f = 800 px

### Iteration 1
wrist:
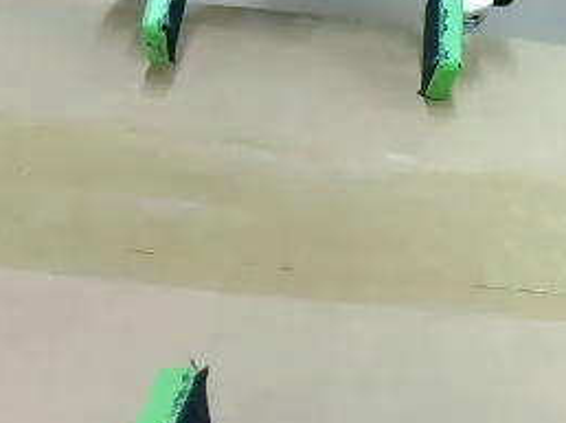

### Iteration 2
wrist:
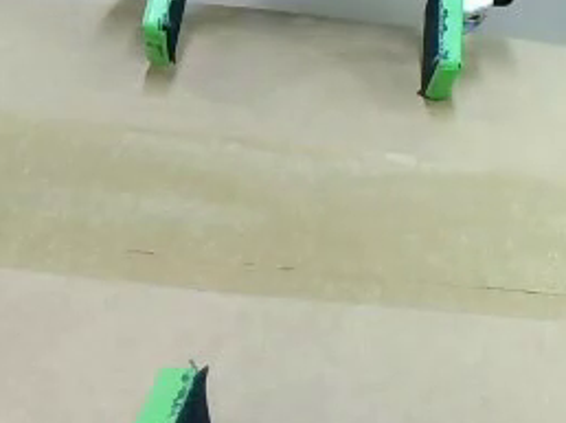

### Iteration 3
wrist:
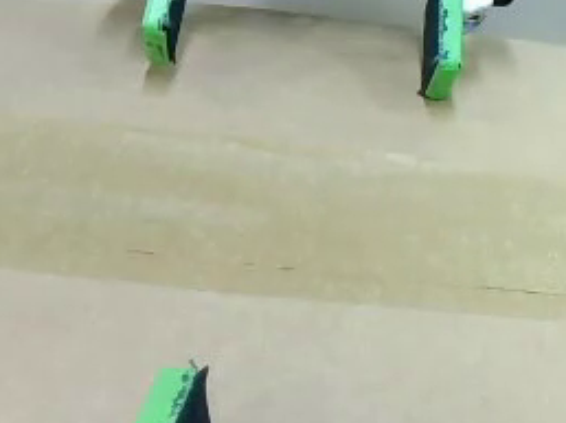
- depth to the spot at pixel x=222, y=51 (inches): 10.6
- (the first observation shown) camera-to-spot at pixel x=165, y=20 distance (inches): 9.3
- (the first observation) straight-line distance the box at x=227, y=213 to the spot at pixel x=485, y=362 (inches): 2.9
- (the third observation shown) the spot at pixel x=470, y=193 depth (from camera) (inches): 8.1
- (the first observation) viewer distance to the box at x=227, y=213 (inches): 7.8
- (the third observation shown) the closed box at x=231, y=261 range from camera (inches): 7.3
